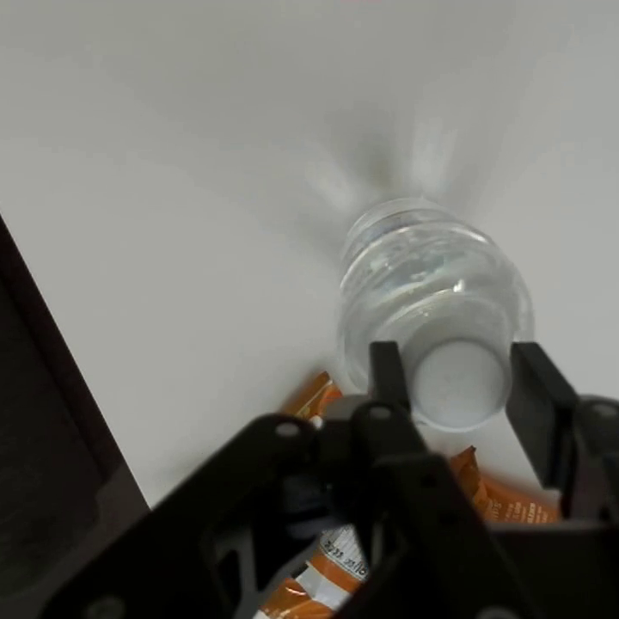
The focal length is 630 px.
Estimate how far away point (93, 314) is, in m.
0.358
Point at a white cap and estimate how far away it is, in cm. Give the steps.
Position in the image: (461, 372)
Edges: (459, 339), (459, 431)
Size in the image = 431 - 339 = 92 px
Physical size: about 2.4 cm
Depth = focal length * physical size / size in the image = 630 * 2.4 / 92 = 16.4 cm
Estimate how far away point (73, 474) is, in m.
0.839
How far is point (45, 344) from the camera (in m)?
0.823
